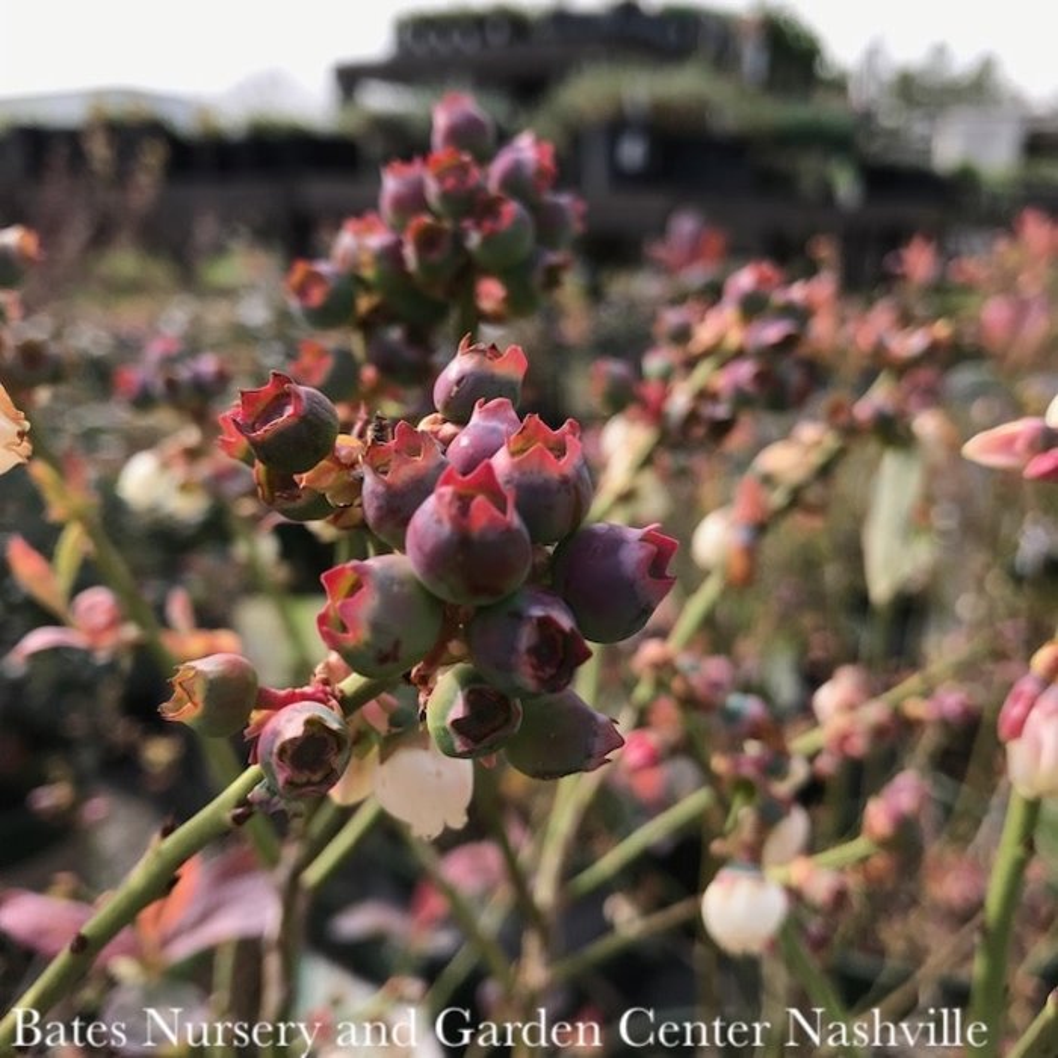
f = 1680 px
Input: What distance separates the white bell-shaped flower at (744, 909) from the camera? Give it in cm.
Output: 15.4
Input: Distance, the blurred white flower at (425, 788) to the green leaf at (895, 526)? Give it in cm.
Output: 12.4
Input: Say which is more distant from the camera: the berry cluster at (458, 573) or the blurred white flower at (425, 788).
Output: blurred white flower
